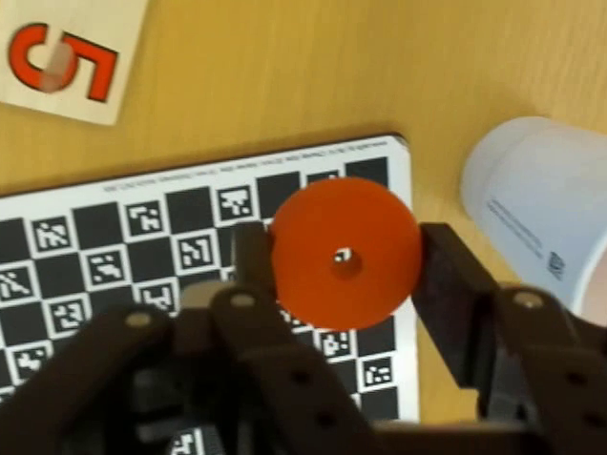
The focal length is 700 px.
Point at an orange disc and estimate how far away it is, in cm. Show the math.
Pixel: (348, 240)
Edges: (344, 179), (349, 329)
Size in the image = √((349 - 344)² + (329 - 179)²) = 150 px
True size ≈ 3.5 cm
Depth = focal length × true size / size in the image = 700 × 3.5 / 150 = 16.3 cm
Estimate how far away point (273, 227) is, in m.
0.163
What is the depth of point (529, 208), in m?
0.270
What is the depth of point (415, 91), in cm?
30.9
